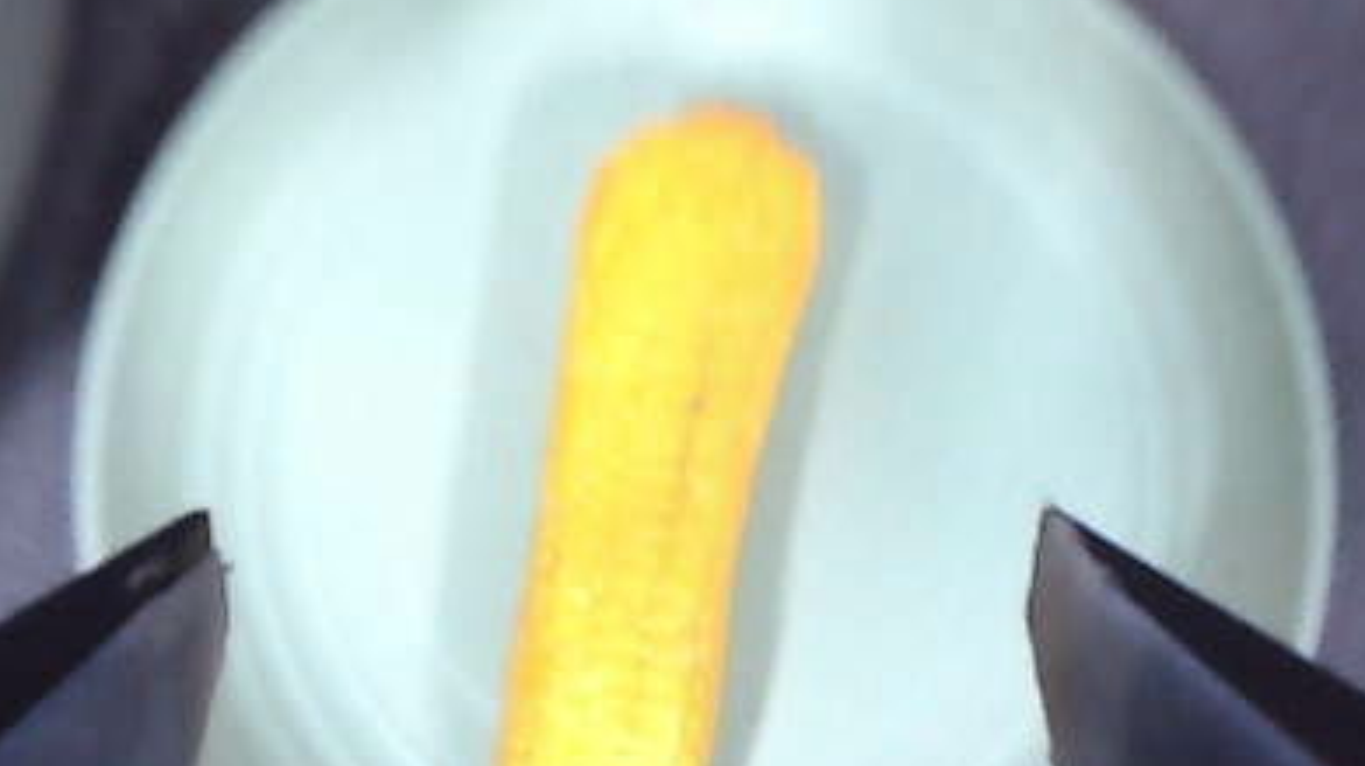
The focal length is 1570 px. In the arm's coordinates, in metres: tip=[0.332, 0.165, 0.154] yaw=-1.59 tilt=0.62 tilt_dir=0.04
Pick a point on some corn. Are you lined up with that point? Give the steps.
Corn: pixel (656, 519)
Spot straight below the gripper: (649, 589)
Offset right in the image ≈ 0.001 m
Offset up in the image ≈ 0.011 m
Image right, in the arm's axes = (cos(yaw), sin(yaw)) = (cos(-1.59), sin(-1.59)) = (-0.019, -1.000)
Image up, in the arm's axes = (-sin(yaw), cos(yaw)) = (1.000, -0.019)
Move = offset right × image right + offset up × image up = 0.001 × (-0.019, -1.000) + 0.011 × (1.000, -0.019) = (0.011, -0.001) m
Goal = tip + move = (0.332, 0.165) + (0.011, -0.001) = (0.343, 0.164) m
Distance to move = √(0.011² + (-0.001)²) = 0.011 m
Lined up (within 0.02 m)? 0.011 < 0.02, so yes
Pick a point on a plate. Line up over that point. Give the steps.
Plate: pixel (1062, 285)
Spot straight below the gripper: (649, 589)
Offset right in the image ≈ 0.071 m
Offset up in the image ≈ 0.054 m
Image right, in the arm's axes = (cos(yaw), sin(yaw)) = (cos(-1.59), sin(-1.59)) = (-0.019, -1.000)
Image up, in the arm's axes = (-sin(yaw), cos(yaw)) = (1.000, -0.019)
Move = offset right × image right + offset up × image up = 0.071 × (-0.019, -1.000) + 0.054 × (1.000, -0.019) = (0.053, -0.072) m
Goal = tip + move = (0.332, 0.165) + (0.053, -0.072) = (0.385, 0.093) m
Distance to move = √(0.053² + (-0.072)²) = 0.089 m
Lined up already (within 0.02 m)? 0.089 ≥ 0.02, so no
